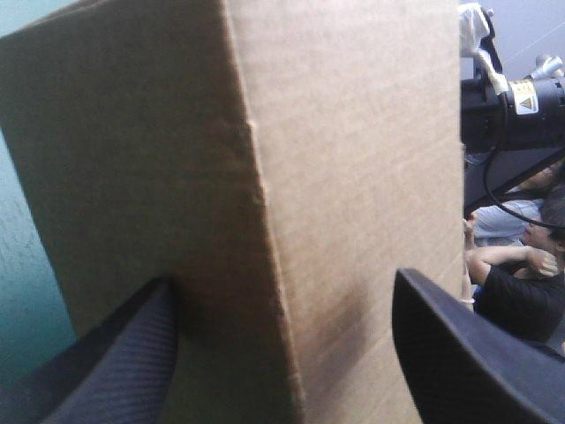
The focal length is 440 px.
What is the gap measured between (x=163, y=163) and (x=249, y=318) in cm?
4.3

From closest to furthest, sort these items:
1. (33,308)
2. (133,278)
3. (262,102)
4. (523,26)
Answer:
1. (262,102)
2. (133,278)
3. (33,308)
4. (523,26)

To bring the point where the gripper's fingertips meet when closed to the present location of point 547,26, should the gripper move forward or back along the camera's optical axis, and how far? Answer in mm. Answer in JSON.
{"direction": "forward", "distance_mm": 1123}

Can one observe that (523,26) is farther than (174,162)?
Yes

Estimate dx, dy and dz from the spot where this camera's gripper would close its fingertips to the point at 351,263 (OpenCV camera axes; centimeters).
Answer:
(2.0, -1.0, 0.7)

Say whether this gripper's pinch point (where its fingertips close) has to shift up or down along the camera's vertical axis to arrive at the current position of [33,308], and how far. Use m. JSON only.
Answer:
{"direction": "down", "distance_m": 0.065}

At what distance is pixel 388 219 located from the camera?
0.15 m

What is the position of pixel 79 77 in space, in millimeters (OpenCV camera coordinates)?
(-51, -29, 113)

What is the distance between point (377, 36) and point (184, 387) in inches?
4.73

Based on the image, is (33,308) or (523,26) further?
(523,26)

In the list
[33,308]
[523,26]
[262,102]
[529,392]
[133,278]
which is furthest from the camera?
[523,26]

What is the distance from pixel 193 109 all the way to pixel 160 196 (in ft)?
0.09

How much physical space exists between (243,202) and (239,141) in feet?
0.05

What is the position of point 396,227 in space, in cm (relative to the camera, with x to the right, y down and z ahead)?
(4.1, 1.3, 15.1)

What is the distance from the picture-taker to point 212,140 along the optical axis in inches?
3.78

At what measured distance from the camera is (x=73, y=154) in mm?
124

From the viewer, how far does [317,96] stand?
0.11 metres

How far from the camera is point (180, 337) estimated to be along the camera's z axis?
0.12 metres

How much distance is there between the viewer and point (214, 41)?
88 millimetres

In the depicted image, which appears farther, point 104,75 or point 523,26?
point 523,26

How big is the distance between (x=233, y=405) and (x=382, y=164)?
0.08 meters

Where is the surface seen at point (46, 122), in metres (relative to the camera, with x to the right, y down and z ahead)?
(-0.067, -0.020, 0.127)

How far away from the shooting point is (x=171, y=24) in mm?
92

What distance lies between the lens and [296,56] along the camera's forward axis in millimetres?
101

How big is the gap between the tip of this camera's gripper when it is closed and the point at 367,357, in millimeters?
39

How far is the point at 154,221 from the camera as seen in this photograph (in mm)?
115
